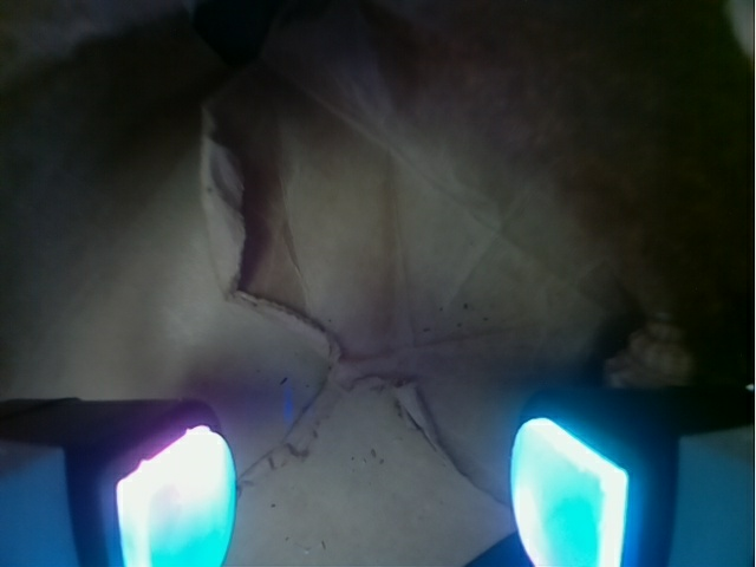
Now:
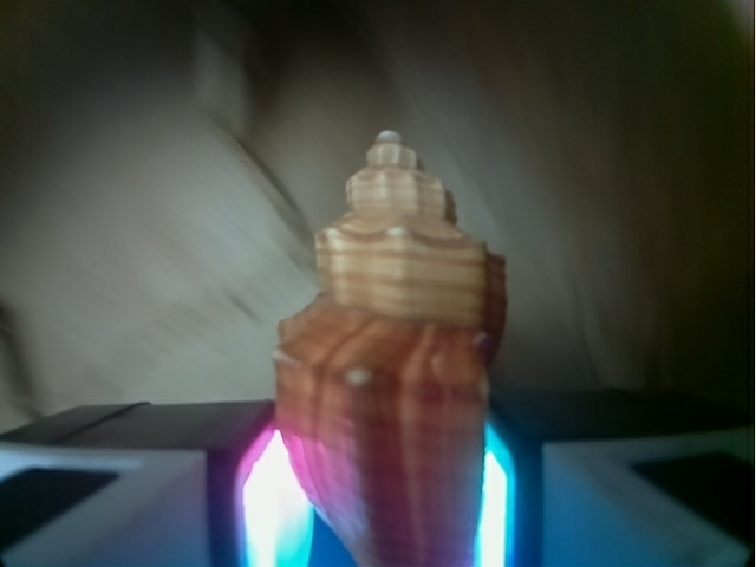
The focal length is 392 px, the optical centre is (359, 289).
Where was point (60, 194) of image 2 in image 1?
[32, 351]
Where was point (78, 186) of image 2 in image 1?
[54, 333]
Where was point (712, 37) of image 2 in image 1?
out of view
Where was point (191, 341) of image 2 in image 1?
[281, 476]
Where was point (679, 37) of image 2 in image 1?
out of view
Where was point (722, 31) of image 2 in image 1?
out of view
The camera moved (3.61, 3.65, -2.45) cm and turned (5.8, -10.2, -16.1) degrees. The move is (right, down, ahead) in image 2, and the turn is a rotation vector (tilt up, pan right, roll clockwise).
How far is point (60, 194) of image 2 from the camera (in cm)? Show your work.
Same point in image 1: (32, 351)
Lens distortion: too large to triangulate
Depth by eye ≈ 12.6 cm
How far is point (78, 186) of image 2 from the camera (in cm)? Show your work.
Same point in image 1: (54, 333)
Lens distortion: too large to triangulate
Depth by eye ≈ 12.6 cm
